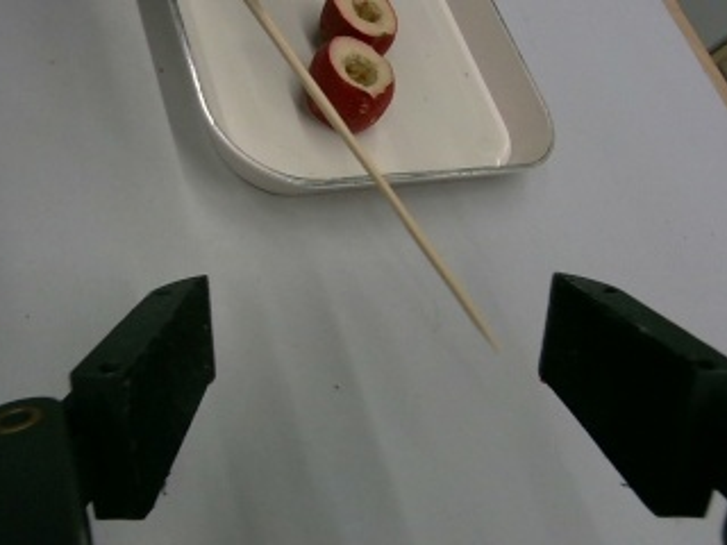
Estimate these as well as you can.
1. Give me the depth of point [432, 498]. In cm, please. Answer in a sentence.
The camera sees point [432, 498] at a depth of 14.4 centimetres.
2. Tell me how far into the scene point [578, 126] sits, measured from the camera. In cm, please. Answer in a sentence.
The distance from the camera to point [578, 126] is 25.8 centimetres.
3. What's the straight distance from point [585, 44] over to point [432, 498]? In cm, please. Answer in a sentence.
The real-world distance between point [585, 44] and point [432, 498] is approximately 27.4 centimetres.
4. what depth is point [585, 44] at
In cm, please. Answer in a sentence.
Point [585, 44] lies at roughly 29.6 centimetres from the camera.
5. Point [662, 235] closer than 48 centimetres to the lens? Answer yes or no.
Yes
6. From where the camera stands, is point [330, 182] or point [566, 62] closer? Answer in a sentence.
Looking at point [330, 182] and point [566, 62], the camera sits closer to point [330, 182].
